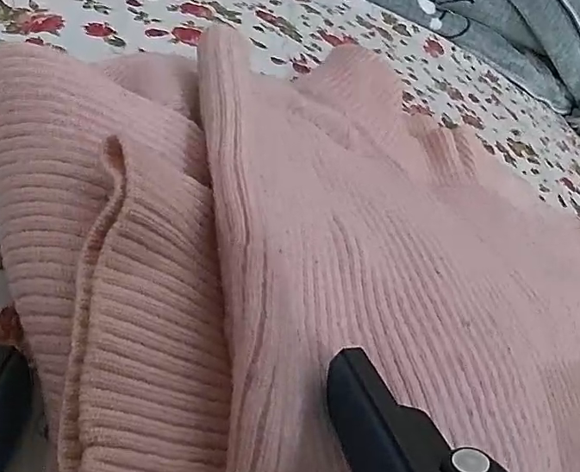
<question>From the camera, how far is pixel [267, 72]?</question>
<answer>26.8 cm</answer>
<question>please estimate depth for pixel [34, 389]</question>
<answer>10.0 cm</answer>
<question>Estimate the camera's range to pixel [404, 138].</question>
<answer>25.5 cm</answer>
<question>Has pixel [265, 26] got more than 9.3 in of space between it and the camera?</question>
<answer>Yes</answer>
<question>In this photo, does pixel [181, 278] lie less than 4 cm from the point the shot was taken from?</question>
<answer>No</answer>
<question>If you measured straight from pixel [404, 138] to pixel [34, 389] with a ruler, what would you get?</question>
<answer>20.7 cm</answer>
